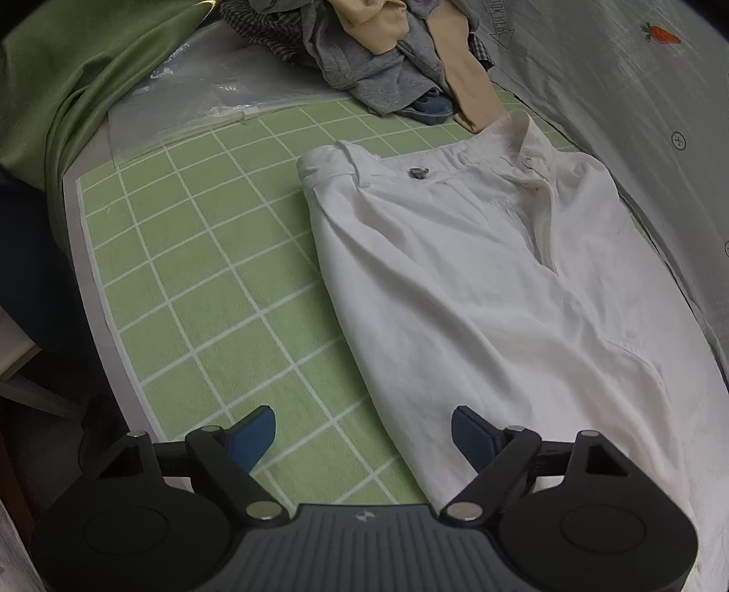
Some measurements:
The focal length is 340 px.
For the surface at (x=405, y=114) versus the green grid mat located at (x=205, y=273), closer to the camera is the green grid mat located at (x=205, y=273).
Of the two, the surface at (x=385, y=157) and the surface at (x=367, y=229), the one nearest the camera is the surface at (x=367, y=229).
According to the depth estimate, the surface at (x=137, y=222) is 19.7 centimeters from the camera.
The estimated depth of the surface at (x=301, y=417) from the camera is 17.7 centimeters.
